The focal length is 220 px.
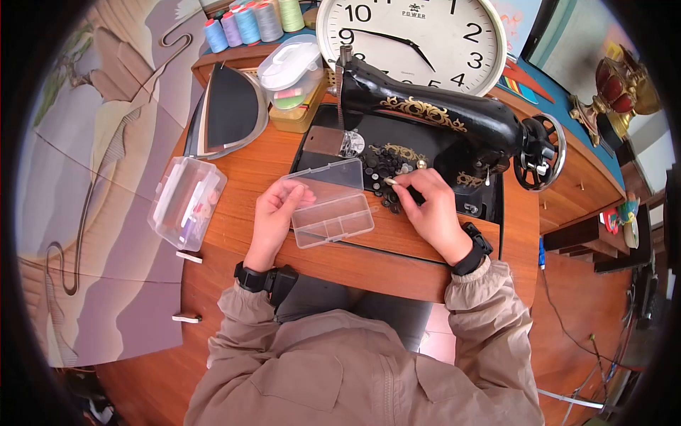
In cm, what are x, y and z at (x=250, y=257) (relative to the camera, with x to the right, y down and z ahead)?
(-14.9, 5.8, 30.5)

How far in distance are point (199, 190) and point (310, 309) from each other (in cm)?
39.0

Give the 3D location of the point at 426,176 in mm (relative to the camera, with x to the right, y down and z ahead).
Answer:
(111, -61, 292)

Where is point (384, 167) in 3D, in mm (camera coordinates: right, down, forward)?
(65, -94, 389)

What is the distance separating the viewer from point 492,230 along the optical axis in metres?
0.360

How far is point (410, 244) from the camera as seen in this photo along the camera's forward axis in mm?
357

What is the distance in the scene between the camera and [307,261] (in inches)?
13.75

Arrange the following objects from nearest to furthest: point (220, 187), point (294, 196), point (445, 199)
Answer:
point (445, 199), point (294, 196), point (220, 187)

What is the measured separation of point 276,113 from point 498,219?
49.1cm

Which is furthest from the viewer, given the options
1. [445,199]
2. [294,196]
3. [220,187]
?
[220,187]

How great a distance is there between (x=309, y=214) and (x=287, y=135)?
175 millimetres

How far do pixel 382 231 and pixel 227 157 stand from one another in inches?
13.90

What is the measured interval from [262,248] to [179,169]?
27.0 cm

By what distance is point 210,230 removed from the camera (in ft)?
1.200

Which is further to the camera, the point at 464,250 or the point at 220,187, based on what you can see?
the point at 220,187

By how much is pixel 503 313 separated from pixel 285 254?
374 millimetres

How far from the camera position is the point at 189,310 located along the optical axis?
3.389 ft

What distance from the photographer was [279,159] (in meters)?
0.395

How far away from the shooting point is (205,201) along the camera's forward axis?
36.6 centimetres

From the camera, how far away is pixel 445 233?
282 mm

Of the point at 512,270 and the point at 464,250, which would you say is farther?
the point at 512,270

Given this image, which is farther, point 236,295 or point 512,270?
point 512,270

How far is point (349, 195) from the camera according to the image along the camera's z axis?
370 mm
